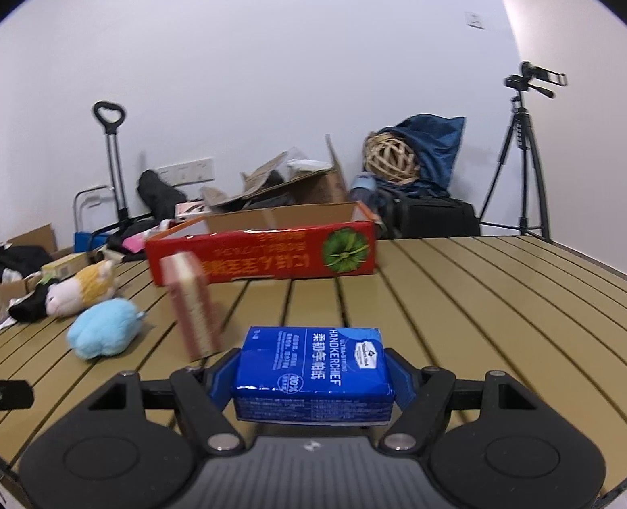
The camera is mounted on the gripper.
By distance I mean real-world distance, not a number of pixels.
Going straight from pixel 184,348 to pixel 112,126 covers 103 centimetres.
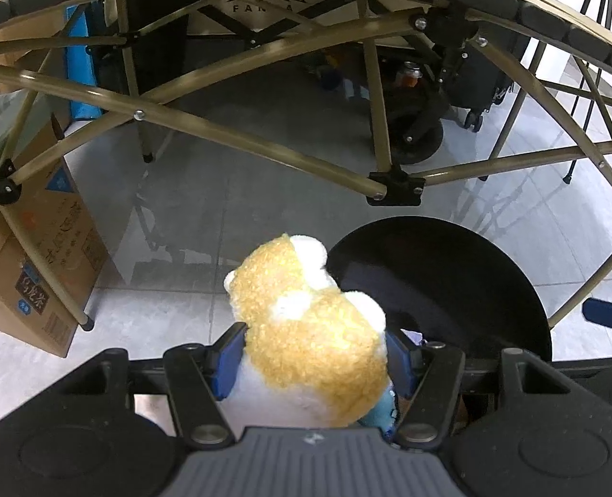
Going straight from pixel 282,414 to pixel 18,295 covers 44 centimetres.
